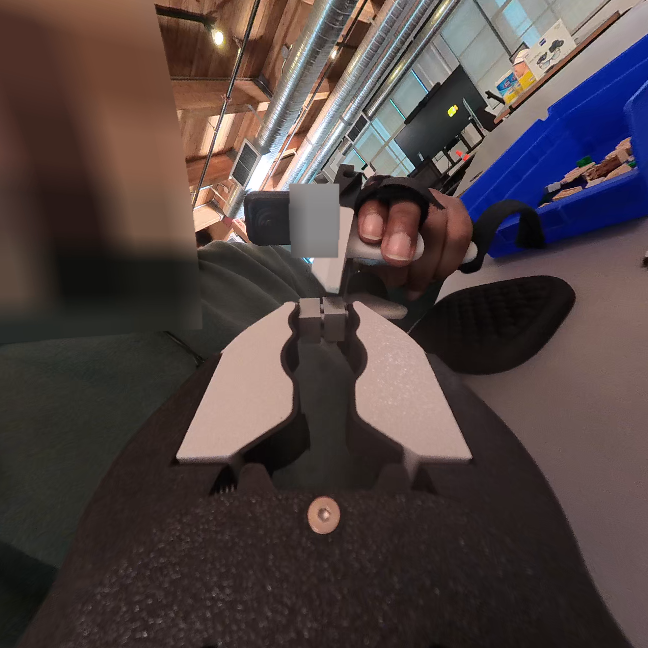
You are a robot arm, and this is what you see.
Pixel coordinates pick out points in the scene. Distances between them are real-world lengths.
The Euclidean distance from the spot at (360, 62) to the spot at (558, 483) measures 6.20 m.
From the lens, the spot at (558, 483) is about 0.15 m away.
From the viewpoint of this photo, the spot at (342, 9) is 2.77 m away.
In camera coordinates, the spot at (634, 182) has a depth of 0.23 m.
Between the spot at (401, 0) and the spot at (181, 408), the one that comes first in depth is the spot at (181, 408).
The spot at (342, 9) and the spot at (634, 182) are 3.99 m apart.
